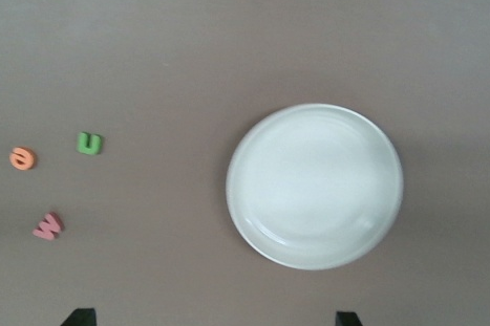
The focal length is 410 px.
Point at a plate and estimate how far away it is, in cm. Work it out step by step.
Position in the image: (314, 175)
Endpoints: (227, 187), (402, 187)
Size in pixels = 402 − 227 = 175 px
Physical size ≈ 20.0 cm
Depth = focal length × physical size ÷ size in pixels = 410 × 20.0 ÷ 175 = 46.9 cm
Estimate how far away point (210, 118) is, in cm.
46.6
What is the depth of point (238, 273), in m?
0.520
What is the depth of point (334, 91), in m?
0.457
